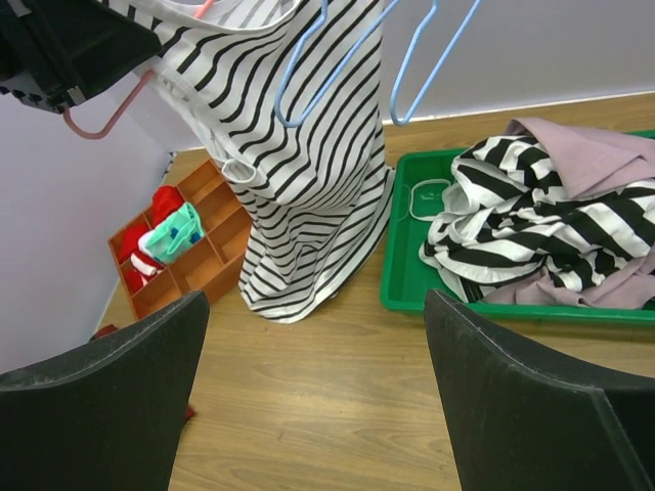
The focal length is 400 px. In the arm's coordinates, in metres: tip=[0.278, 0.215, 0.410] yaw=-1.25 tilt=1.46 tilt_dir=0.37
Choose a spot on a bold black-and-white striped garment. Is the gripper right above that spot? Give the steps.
Bold black-and-white striped garment: at (532, 219)
Going straight down, the gripper lands at: (450, 441)
Error right in the picture ≈ 0.140 m
Error up in the picture ≈ 0.216 m
Picture right, in the arm's axes = (cos(yaw), sin(yaw)) = (cos(-1.25), sin(-1.25)) = (0.315, -0.949)
Picture up, in the arm's axes = (-sin(yaw), cos(yaw)) = (0.949, 0.315)
Move = error right * picture right + error up * picture up = 0.140 * (0.315, -0.949) + 0.216 * (0.949, 0.315) = (0.249, -0.065) m
Target = tip + move = (0.278, 0.215) + (0.249, -0.065) = (0.527, 0.150) m
Length of the move = sqrt(0.249^2 + (-0.065)^2) = 0.257 m
Lined up (within 0.02 m)? 0.257 >= 0.02, so no
